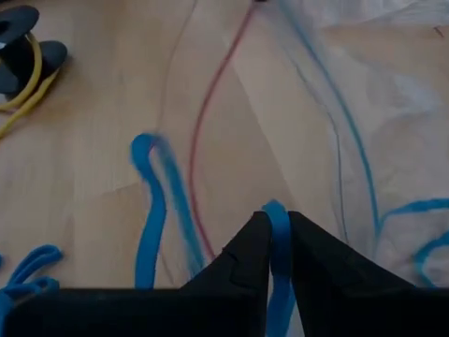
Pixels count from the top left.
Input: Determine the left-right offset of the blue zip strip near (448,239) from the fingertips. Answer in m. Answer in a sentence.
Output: Measured sideways from the fingers, the position of the blue zip strip near (448,239) is 0.087 m to the right.
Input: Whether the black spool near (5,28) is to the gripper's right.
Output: No
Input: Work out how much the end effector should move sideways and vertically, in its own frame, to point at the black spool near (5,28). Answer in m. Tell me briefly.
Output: It's 0.203 m to the left and 0.080 m up.
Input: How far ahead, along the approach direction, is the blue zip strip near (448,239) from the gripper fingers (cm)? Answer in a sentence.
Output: Measured along the approach axis, the fingertips are short of the blue zip strip near (448,239) by 3.3 cm.
